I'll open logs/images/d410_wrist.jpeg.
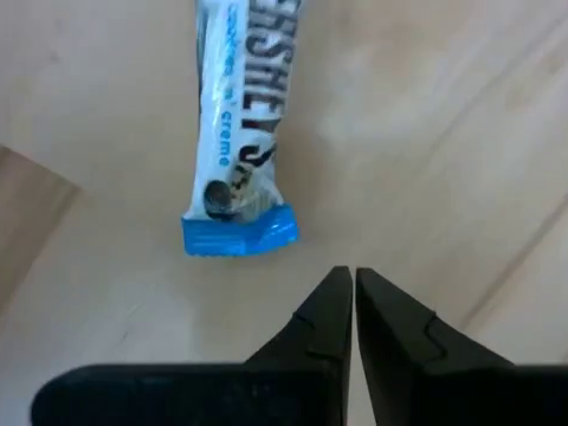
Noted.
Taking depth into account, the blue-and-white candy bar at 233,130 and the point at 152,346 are 8.5 cm apart.
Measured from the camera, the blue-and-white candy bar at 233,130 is 9.3 cm away.
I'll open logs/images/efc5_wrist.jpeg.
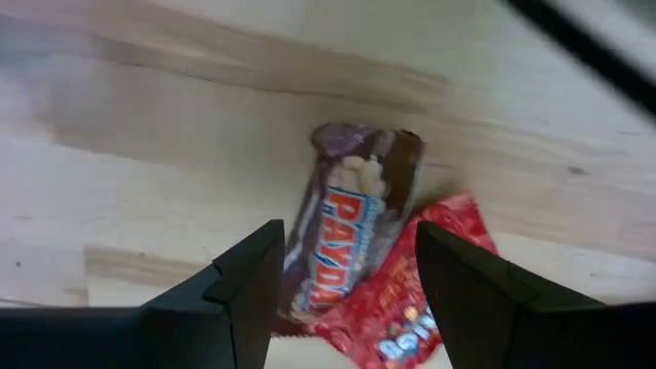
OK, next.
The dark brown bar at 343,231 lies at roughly 11.4 cm from the camera.
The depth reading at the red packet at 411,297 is 14.3 cm.
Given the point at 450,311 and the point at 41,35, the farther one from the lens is the point at 41,35.
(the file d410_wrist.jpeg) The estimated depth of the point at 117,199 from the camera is 11.9 cm.
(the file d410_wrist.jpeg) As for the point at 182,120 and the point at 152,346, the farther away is the point at 152,346.
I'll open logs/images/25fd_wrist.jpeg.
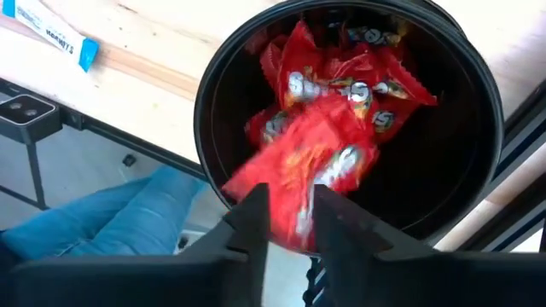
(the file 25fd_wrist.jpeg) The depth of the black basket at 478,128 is 13.2 cm.
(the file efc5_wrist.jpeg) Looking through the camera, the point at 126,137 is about 12.8 cm away.
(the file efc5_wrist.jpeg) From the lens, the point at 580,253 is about 14.6 cm away.
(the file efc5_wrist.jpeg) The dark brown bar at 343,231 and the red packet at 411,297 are 5.4 cm apart.
